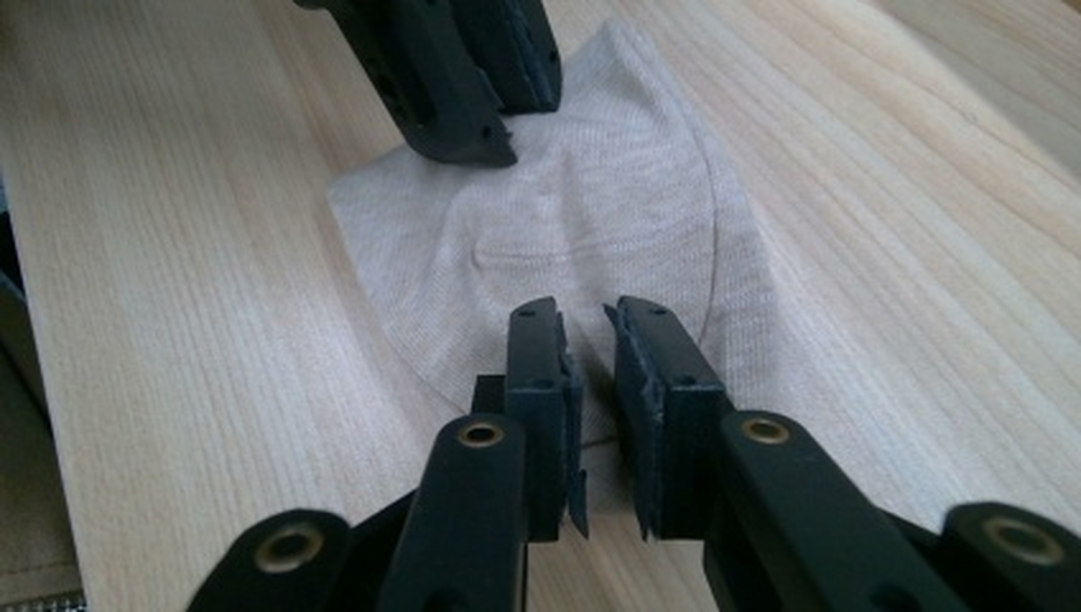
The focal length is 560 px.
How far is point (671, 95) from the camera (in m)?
0.127
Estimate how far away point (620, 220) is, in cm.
11.0
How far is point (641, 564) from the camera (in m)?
0.109
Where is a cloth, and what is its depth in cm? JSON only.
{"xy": [618, 218], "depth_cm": 11.0}
